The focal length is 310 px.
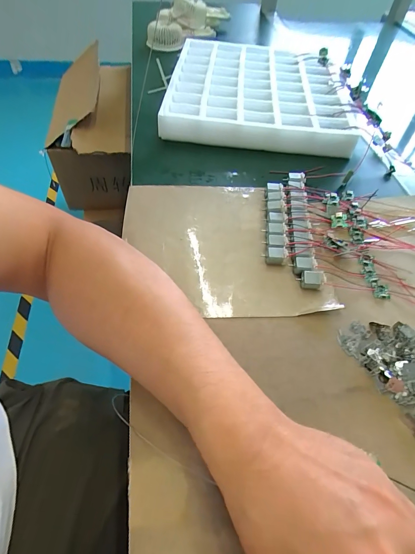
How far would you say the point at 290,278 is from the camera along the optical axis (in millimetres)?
343

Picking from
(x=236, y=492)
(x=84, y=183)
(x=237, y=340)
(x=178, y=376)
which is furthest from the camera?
(x=84, y=183)

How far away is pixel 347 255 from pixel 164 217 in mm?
228

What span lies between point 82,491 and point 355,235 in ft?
1.48

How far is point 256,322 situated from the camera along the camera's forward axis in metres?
0.31

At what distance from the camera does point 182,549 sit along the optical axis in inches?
8.17

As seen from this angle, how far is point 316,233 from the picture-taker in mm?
372

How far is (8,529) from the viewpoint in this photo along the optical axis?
0.965 ft

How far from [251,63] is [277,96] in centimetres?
11.7

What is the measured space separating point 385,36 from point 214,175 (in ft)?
3.28

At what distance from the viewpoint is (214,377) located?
0.20 metres

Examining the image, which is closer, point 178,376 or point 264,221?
point 178,376

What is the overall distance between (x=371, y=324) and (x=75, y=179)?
102.6 centimetres

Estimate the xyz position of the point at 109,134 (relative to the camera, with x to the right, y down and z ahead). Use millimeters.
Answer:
(-276, -401, 861)

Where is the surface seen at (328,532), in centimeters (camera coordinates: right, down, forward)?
(5.9, 12.4, 14.8)

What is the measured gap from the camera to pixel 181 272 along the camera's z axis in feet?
1.14

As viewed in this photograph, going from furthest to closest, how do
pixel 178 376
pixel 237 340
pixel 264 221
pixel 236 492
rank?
pixel 264 221 > pixel 237 340 > pixel 178 376 > pixel 236 492

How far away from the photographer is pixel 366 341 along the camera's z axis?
0.990 ft

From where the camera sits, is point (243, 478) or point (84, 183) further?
point (84, 183)

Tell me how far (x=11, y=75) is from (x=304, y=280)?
2794mm

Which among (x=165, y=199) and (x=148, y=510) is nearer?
(x=148, y=510)

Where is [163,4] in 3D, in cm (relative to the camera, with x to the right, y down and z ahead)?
(-12.3, -77.0, 86.4)

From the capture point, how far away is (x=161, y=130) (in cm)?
48.1
